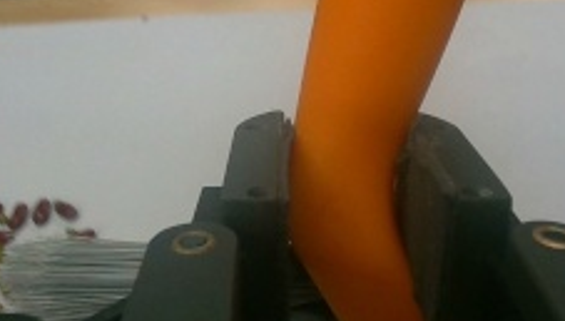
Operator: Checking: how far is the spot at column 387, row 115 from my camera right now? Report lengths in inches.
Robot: Its depth is about 3.4 in.
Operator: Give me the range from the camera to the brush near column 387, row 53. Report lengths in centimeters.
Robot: Close to 8.2 cm.
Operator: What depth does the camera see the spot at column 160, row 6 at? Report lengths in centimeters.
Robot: Estimated at 49.7 cm.
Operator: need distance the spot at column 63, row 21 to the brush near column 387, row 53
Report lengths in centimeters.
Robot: Close to 50.0 cm.
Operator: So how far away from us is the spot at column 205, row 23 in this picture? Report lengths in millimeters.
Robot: I'd say 409 mm.
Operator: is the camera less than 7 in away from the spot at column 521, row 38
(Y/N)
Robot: N
